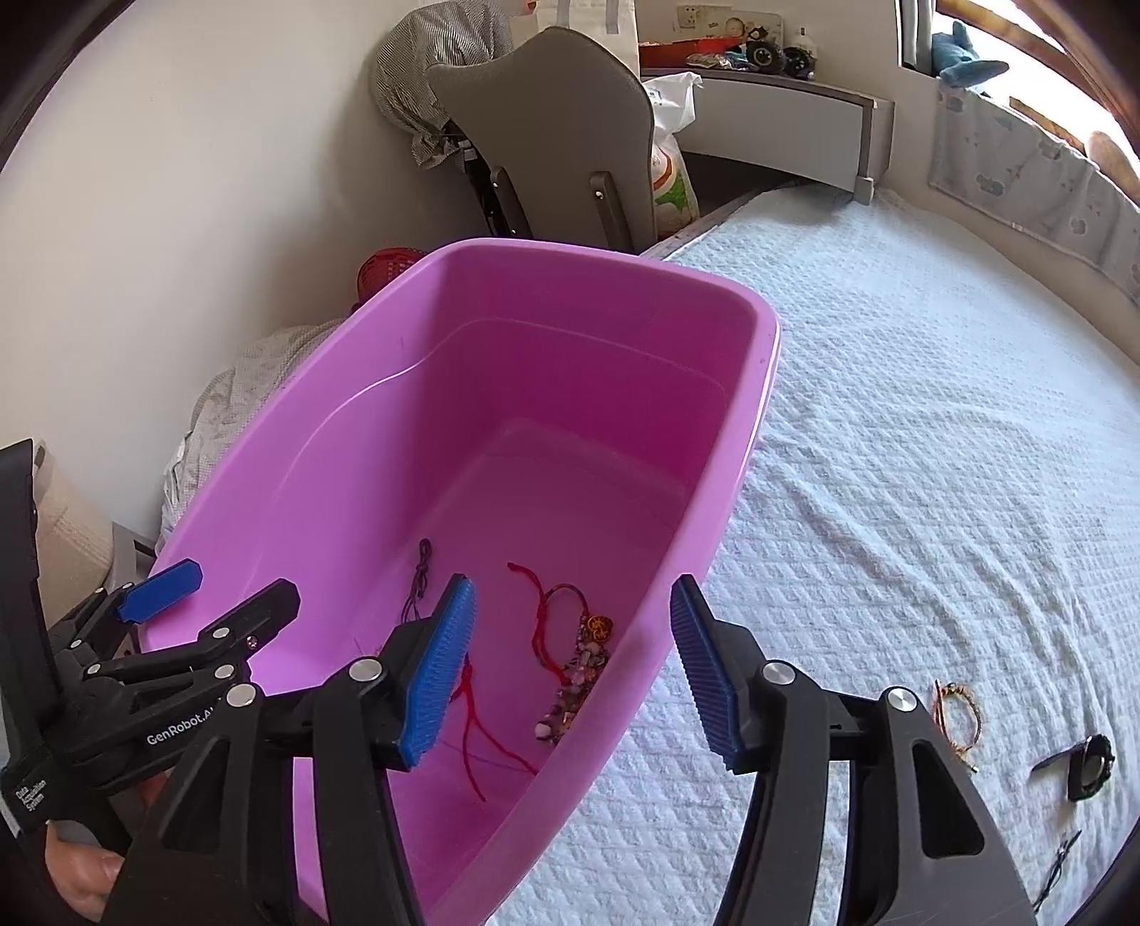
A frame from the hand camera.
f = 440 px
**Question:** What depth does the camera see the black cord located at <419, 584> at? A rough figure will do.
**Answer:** ~14 inches

